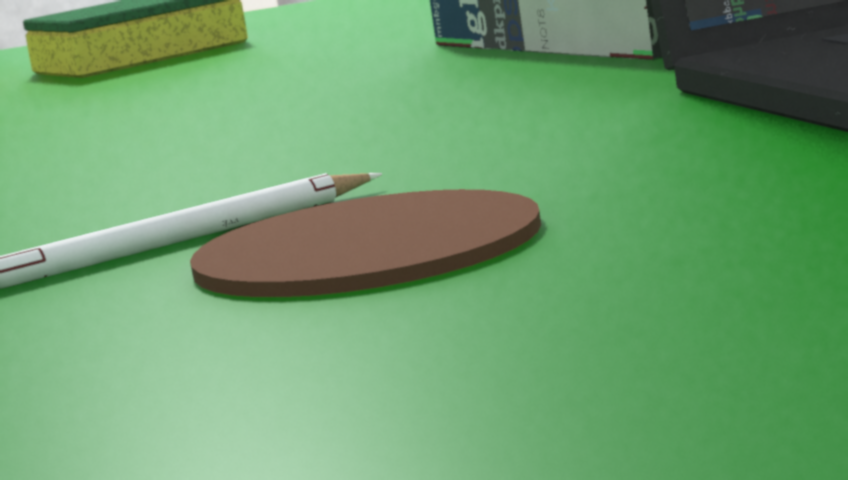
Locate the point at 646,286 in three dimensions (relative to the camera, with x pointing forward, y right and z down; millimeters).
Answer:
(440, 50, 10)

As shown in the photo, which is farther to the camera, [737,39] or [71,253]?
[737,39]

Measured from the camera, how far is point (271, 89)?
84.9cm

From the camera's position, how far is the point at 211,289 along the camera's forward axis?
497 mm

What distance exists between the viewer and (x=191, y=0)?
1.021 m

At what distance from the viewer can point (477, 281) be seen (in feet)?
1.532

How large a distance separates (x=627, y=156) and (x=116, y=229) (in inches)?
6.04

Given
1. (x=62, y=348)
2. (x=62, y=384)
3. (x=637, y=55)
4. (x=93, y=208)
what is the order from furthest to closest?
(x=637, y=55), (x=93, y=208), (x=62, y=348), (x=62, y=384)

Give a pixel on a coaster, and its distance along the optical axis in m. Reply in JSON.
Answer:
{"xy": [365, 243], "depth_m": 0.507}

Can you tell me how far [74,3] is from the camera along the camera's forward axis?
4.641m

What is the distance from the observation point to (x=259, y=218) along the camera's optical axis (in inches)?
22.55

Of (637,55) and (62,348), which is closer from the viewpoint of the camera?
(62,348)

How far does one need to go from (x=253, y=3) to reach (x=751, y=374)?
3.738m

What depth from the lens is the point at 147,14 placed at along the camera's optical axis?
39.69 inches

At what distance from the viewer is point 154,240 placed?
555 millimetres

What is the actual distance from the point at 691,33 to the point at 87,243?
24.4 centimetres

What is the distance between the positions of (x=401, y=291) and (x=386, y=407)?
90 mm

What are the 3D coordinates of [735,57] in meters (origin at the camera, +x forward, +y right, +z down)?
(0.665, 0.106, -0.062)
